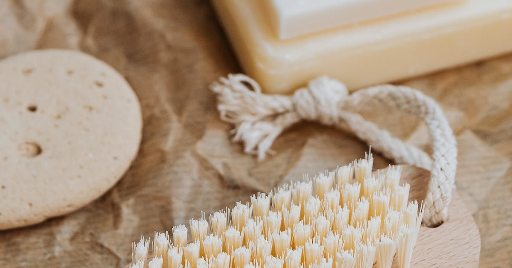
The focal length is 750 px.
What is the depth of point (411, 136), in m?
0.218
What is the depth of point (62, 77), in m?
0.212
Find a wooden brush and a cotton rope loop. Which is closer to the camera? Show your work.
Wooden brush: at (321, 228), depth ~ 17.1 cm
Cotton rope loop: at (343, 115), depth ~ 21.6 cm
Compare the depths: 17.1 < 21.6
Closer: wooden brush
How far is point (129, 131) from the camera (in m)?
0.207
